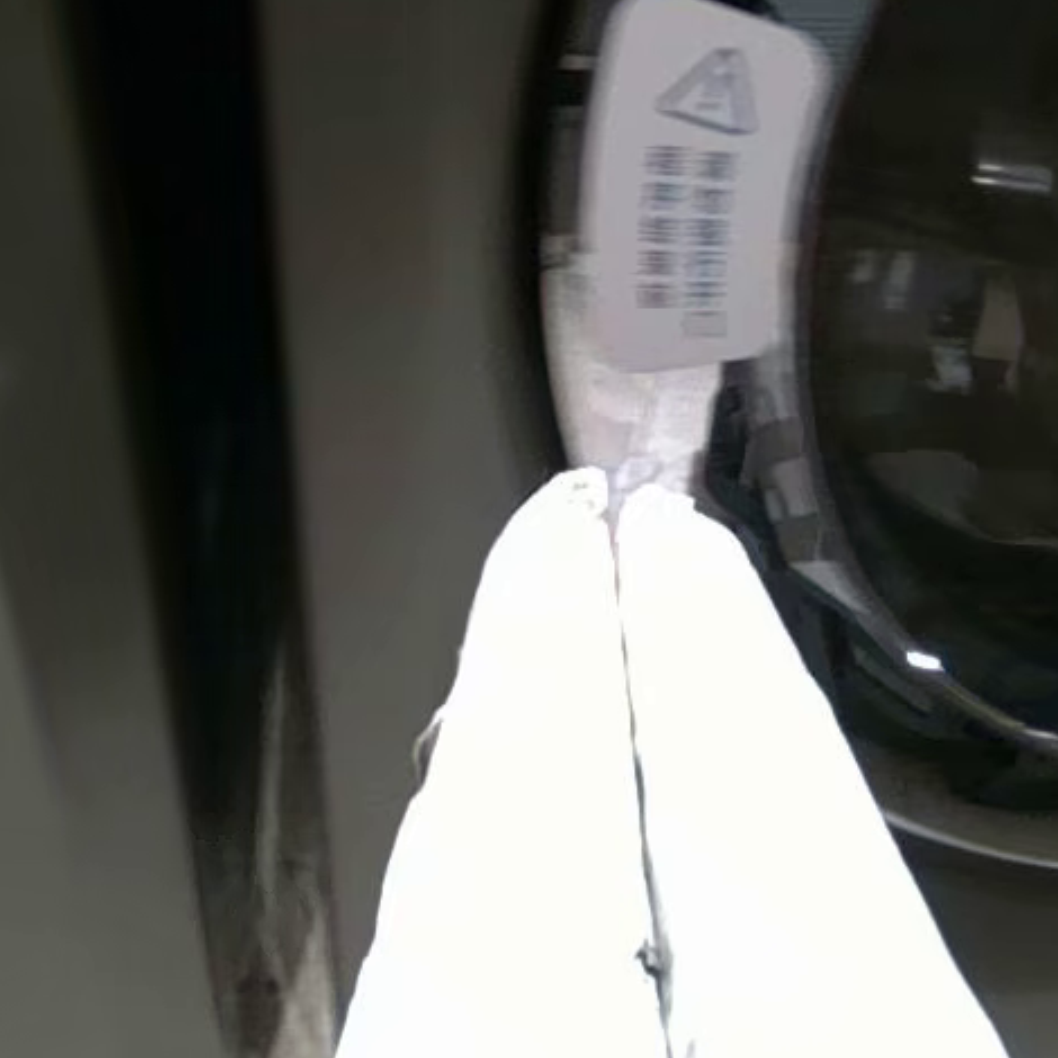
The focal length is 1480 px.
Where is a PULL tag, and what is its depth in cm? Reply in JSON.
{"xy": [710, 77], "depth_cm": 34.5}
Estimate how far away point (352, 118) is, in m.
0.37
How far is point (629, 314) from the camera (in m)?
0.39
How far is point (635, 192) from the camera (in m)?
0.36
